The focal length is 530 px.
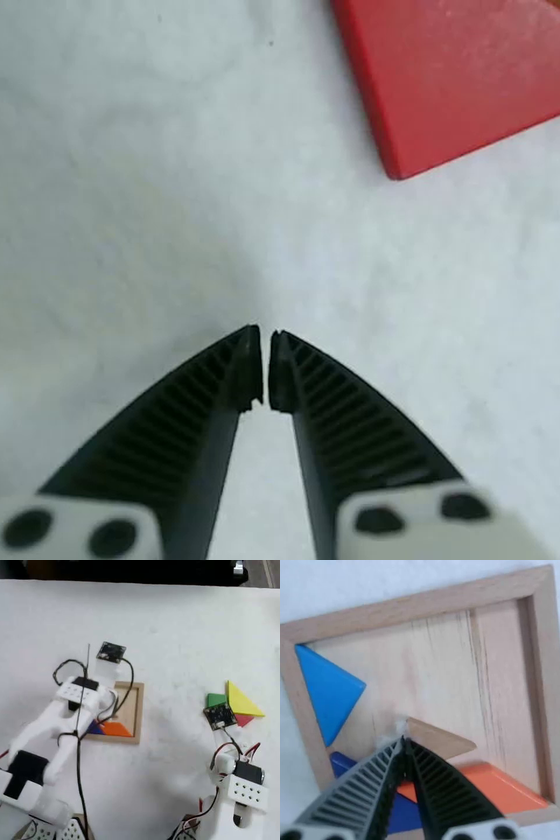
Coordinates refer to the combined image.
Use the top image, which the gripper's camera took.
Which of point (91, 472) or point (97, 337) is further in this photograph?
point (97, 337)

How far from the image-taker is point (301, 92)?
12.6cm

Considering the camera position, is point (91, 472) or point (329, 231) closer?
point (91, 472)

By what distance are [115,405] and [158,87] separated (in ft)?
0.257

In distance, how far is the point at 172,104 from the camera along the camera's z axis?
0.404 feet

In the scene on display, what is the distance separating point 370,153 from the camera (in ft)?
0.432

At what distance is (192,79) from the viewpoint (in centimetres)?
12.2

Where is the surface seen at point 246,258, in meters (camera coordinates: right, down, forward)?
(-0.008, -0.005, 0.131)

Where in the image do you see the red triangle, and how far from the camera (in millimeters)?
[469,82], 128 millimeters

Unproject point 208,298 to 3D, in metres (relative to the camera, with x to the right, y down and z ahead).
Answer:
(-0.018, 0.005, 0.132)

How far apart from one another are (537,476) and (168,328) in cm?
11.8

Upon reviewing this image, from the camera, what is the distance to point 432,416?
0.150 metres

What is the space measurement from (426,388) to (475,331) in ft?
0.068

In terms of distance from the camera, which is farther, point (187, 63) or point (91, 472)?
point (187, 63)

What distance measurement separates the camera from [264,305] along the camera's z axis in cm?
13.5

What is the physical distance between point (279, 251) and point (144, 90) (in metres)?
0.049

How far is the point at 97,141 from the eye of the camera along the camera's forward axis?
125 millimetres

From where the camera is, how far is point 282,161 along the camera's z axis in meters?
0.128
